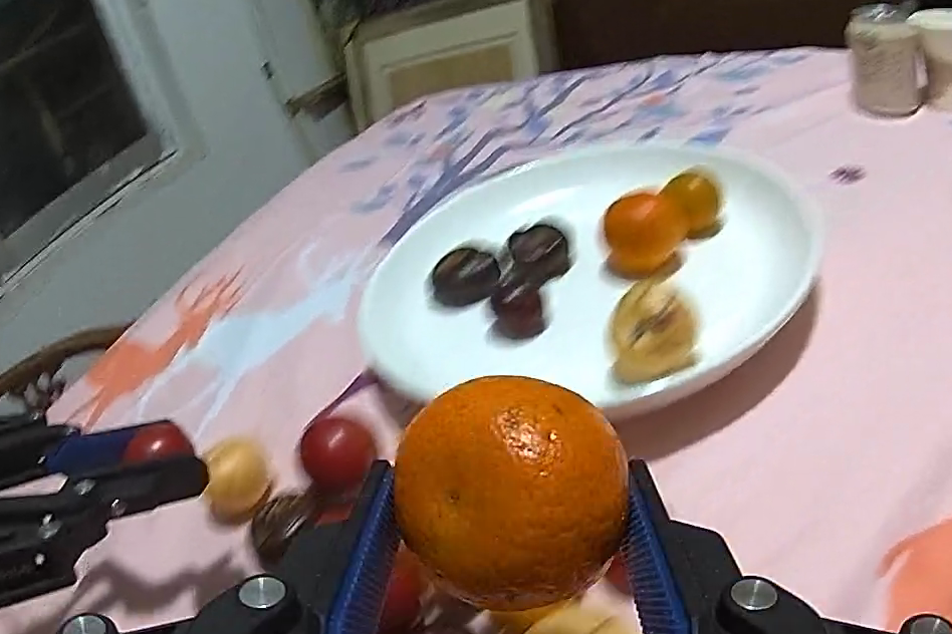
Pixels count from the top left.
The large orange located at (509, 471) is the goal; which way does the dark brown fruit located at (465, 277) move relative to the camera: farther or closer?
closer
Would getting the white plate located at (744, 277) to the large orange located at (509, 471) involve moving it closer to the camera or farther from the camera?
closer
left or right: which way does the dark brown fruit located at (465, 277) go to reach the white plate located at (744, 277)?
right
